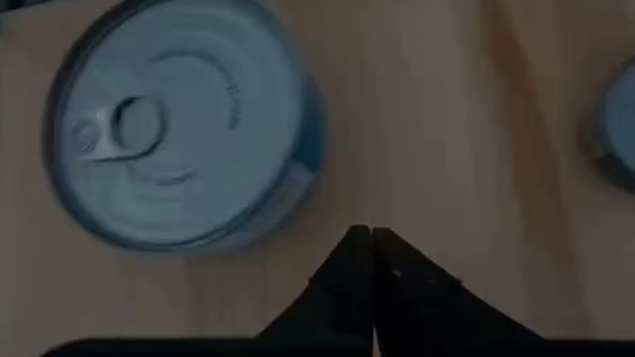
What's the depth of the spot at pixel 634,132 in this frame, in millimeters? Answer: I'd estimate 230 mm.
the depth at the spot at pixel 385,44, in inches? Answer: 12.0 in.
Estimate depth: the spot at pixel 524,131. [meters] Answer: It's roughly 0.273 m from the lens.
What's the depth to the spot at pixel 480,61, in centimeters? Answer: I'd say 28.7 cm.
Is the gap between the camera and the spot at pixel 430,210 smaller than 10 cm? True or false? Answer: false
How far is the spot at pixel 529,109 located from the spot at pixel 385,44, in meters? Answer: My estimate is 0.104 m.
